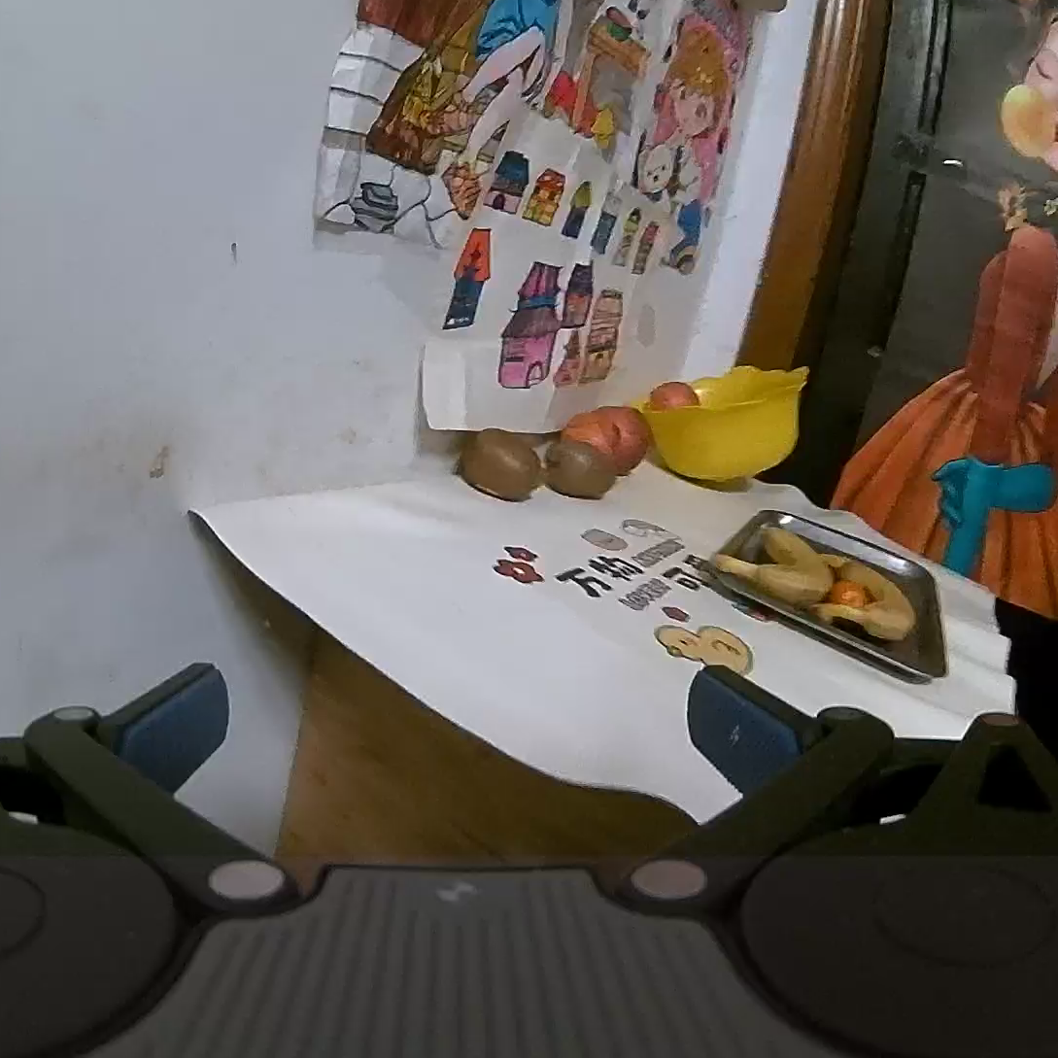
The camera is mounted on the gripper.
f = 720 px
If the bowl at (740, 429) had to go to where the white cloth at (557, 674) is, what would the move be in the camera's left/right, up/down and forward/back directions?
A: 25.7 centimeters left / 15.7 centimeters up / 39.2 centimeters back B: 25.7 centimeters right / 15.7 centimeters up / 39.2 centimeters back C: 25.7 centimeters left / 15.7 centimeters down / 39.2 centimeters back D: 25.7 centimeters right / 15.7 centimeters down / 39.2 centimeters back
C

In the image, is the white cloth at (557, 674) up or down from the kiwi at (497, 464)?
A: up B: down
B

From the camera's view, to reach the bowl at (740, 429), which way must the kiwi at (497, 464) travel horizontally?
A: left B: right
B

Is the kiwi at (497, 464) a place that the white cloth at (557, 674) reaches by moving closer to the camera or farther from the camera?
A: farther B: closer
A

Is the kiwi at (497, 464) too wide for fingers limited to a 3 centimeters opening?
A: No B: Yes
B

